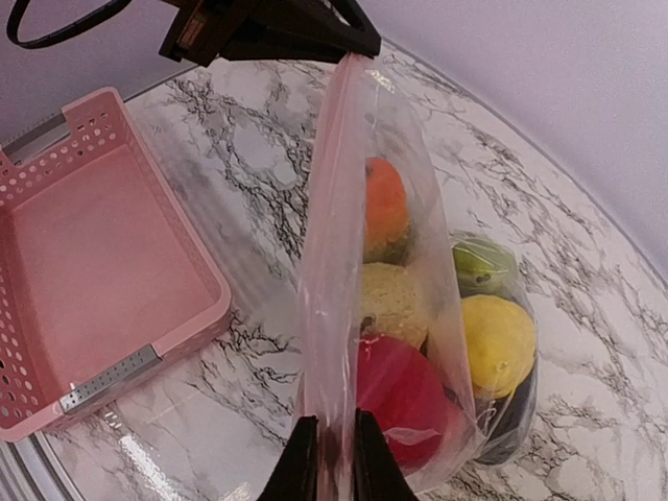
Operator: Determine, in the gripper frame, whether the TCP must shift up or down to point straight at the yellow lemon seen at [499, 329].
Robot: down
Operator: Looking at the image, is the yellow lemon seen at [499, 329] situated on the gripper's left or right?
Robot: right
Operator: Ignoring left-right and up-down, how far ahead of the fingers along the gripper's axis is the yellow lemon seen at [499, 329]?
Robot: 4.7in
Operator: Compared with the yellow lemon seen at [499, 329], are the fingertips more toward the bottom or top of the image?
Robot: bottom
